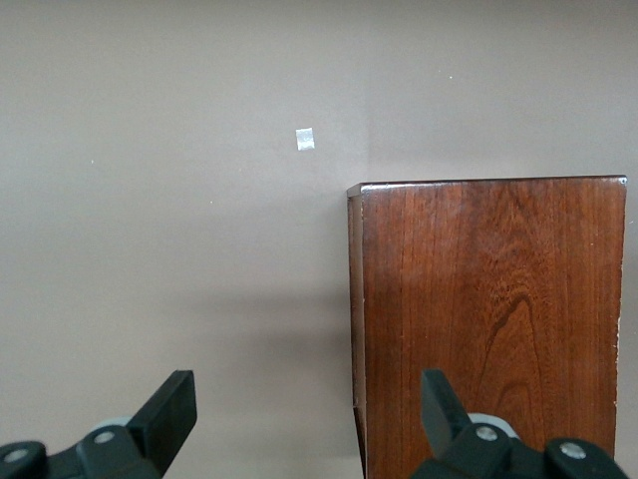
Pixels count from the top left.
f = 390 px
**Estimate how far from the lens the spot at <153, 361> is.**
23.3 inches.

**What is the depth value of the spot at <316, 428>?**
23.8 inches.

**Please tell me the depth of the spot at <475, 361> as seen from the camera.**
14.9 inches.

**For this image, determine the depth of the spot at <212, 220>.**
22.4 inches.

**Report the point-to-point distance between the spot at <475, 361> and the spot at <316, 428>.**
12.9 inches.

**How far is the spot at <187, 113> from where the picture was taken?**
21.7 inches.

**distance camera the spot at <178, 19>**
21.2 inches.

